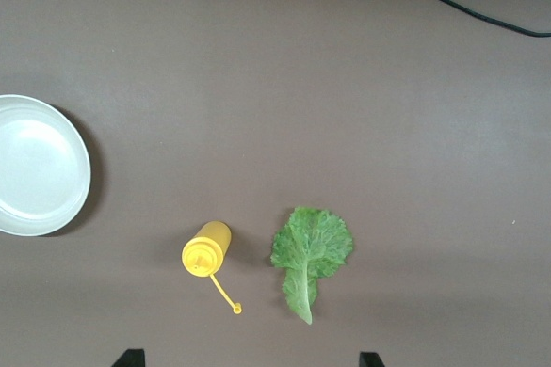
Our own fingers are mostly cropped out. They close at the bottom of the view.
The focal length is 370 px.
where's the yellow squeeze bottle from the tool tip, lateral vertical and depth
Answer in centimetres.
left 7.1 cm, up 0.3 cm and forward 25.1 cm
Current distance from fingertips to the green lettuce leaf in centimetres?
38.8 cm
